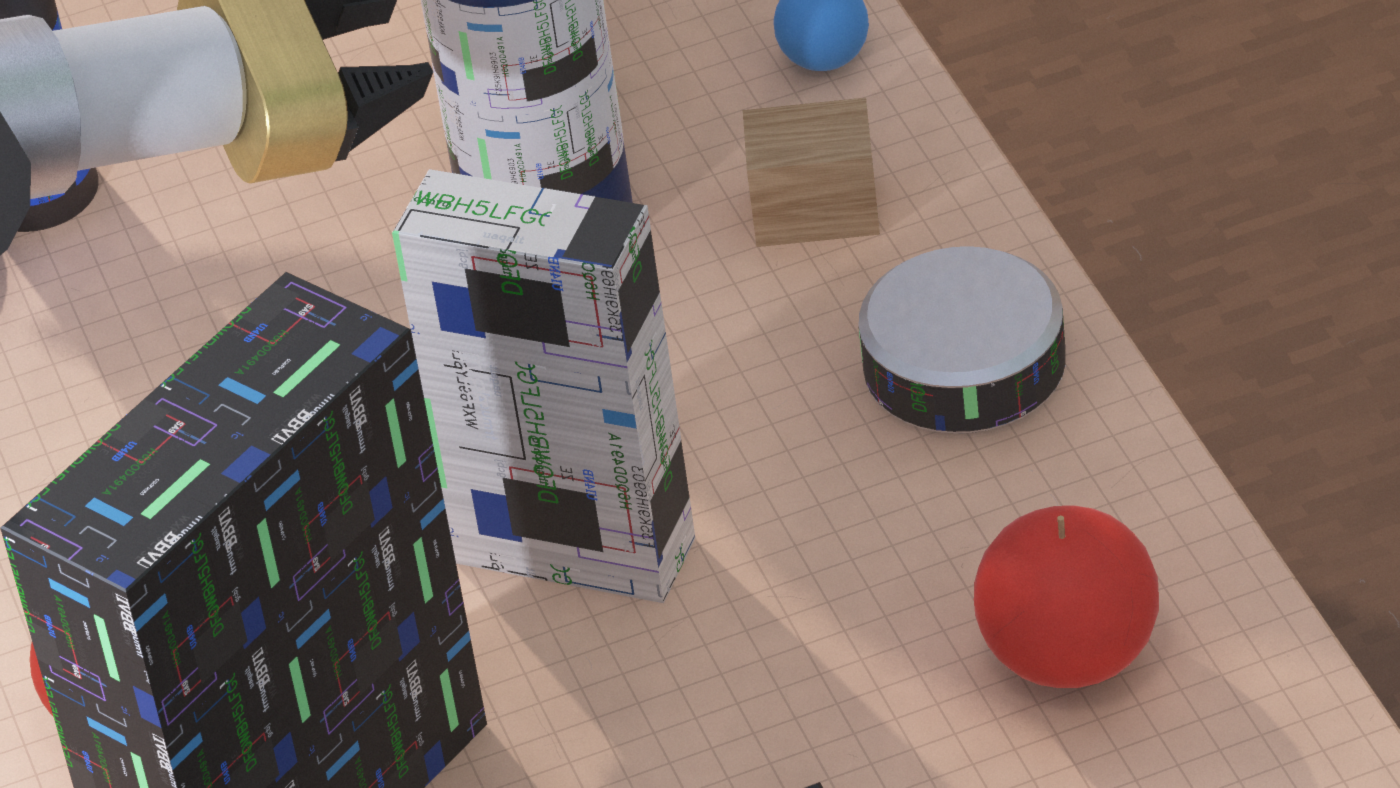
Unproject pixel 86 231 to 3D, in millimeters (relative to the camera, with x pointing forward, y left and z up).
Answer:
(2186, 273, 72)

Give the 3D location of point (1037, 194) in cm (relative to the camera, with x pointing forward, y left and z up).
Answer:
(313.8, -21.6, 12.7)

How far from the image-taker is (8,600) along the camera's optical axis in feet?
6.635

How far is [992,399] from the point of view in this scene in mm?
2019

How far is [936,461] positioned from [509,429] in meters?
0.193

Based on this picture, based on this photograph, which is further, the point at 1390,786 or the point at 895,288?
the point at 895,288

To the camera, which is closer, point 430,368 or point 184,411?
point 184,411

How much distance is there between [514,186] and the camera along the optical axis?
1897mm

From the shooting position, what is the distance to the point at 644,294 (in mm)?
1896

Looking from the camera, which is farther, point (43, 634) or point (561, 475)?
point (561, 475)

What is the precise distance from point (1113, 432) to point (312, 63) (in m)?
0.366

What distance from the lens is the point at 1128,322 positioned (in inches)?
119.82

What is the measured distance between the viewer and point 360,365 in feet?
5.853

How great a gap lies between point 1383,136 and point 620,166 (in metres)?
1.124

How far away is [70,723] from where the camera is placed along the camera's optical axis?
1805mm

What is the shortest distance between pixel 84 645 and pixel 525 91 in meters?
0.402

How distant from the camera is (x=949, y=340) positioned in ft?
6.649

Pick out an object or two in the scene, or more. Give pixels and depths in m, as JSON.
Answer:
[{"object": "box", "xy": [547, 383], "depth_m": 1.914}]
